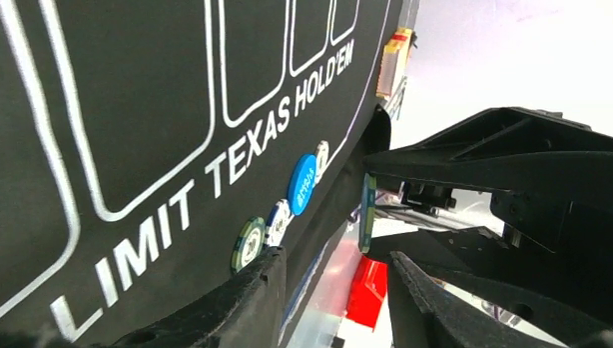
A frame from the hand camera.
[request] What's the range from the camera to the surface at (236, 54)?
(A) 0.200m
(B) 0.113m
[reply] A
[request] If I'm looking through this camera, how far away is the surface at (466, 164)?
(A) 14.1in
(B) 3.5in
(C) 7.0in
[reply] C
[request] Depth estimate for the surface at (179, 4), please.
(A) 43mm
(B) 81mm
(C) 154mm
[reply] C
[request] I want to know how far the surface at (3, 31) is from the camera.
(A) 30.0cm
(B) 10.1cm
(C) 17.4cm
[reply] B
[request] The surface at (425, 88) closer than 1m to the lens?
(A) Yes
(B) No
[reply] A
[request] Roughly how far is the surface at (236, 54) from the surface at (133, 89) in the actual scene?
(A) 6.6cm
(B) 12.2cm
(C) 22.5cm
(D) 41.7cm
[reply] A
